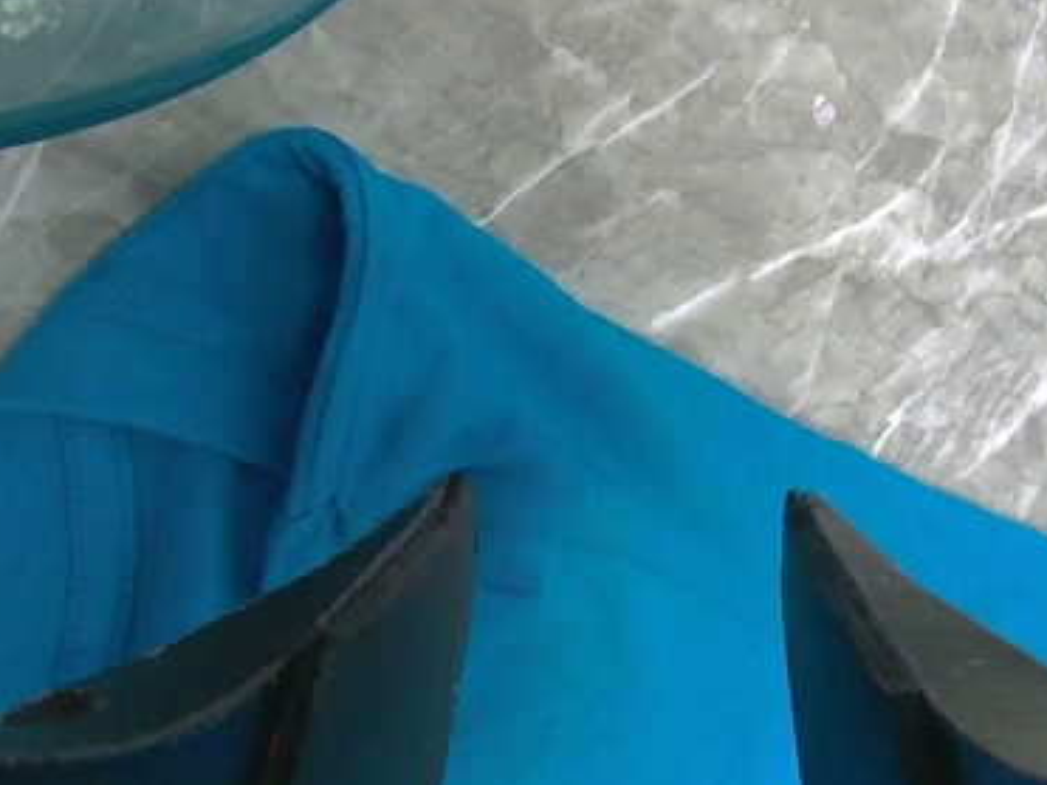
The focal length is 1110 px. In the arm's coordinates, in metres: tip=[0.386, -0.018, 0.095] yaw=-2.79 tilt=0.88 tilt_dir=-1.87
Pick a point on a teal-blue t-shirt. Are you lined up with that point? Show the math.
Teal-blue t-shirt: pixel (309, 343)
Going straight down, the gripper lands at: (414, 404)
Gap right in the picture ≈ -0.019 m
Gap up in the picture ≈ 0.013 m
Picture right, in the arm's axes = (cos(yaw), sin(yaw)) = (cos(-2.79), sin(-2.79)) = (-0.939, -0.344)
Picture up, in the arm's axes = (-sin(yaw), cos(yaw)) = (0.344, -0.939)
Move = gap right × picture right + gap up × picture up = -0.019 × (-0.939, -0.344) + 0.013 × (0.344, -0.939) = (0.022, -0.006) m
Target = tip + move = (0.386, -0.018) + (0.022, -0.006) = (0.408, -0.024) m
Length of the move = √(0.022² + (-0.006)²) = 0.023 m
Lined up (within 0.02 m)? 0.023 ≥ 0.02, so no
